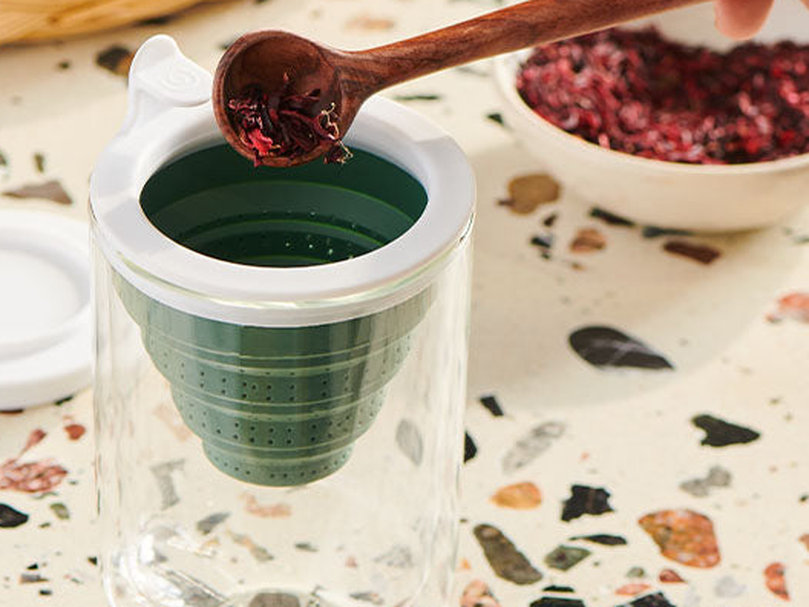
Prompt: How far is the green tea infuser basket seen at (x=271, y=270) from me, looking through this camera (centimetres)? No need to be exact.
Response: Around 47 cm.

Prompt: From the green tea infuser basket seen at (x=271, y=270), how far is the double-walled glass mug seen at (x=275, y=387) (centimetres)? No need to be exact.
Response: Around 3 cm.

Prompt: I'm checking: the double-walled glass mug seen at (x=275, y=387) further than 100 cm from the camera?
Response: No.

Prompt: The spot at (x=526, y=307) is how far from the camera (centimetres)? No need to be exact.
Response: Around 65 cm.

